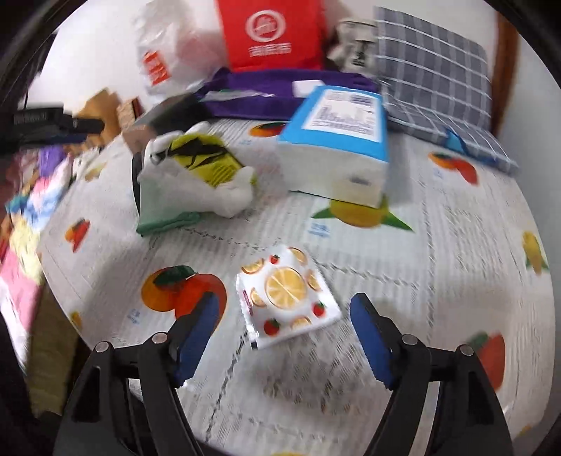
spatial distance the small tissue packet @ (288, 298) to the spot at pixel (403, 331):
8.3cm
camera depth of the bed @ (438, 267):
14.3cm
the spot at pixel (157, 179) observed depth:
18.2cm
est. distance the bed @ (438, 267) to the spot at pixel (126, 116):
113.6cm
